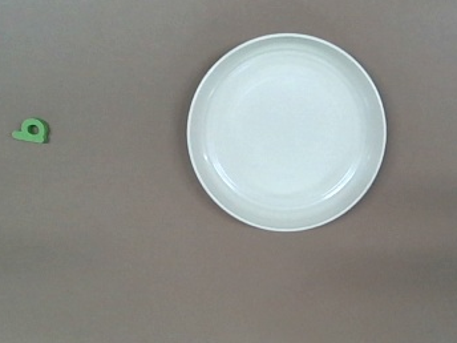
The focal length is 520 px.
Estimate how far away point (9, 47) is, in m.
0.51
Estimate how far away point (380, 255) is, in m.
0.57
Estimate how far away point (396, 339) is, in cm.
59.5
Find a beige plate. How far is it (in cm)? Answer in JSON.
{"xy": [286, 129], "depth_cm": 52.9}
